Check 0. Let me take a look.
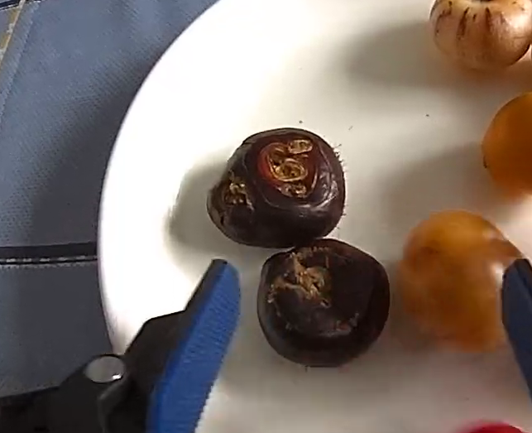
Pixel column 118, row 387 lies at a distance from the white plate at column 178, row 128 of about 0.122 m.
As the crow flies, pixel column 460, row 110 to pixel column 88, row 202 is 0.160 m.
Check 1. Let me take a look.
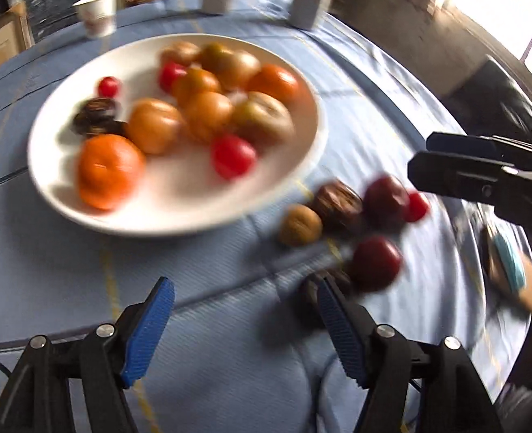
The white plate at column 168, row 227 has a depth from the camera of 0.124 m.
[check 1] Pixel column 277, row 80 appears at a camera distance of 0.187 m.
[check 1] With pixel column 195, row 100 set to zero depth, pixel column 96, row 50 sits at 0.091 m.
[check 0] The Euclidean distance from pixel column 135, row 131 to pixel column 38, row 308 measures 0.087 m.
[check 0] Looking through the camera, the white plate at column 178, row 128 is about 0.186 m away.
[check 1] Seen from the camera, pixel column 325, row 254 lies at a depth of 0.177 m.
